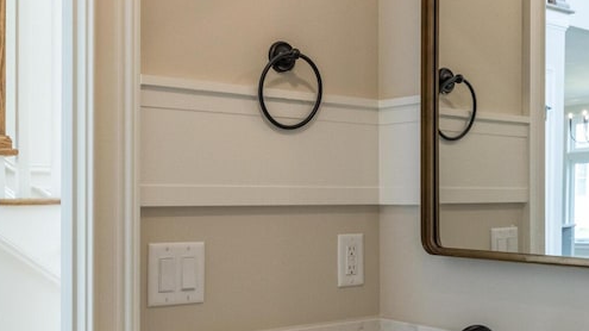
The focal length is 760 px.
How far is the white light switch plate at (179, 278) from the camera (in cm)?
145.6
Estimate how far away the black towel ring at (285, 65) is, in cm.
159.0
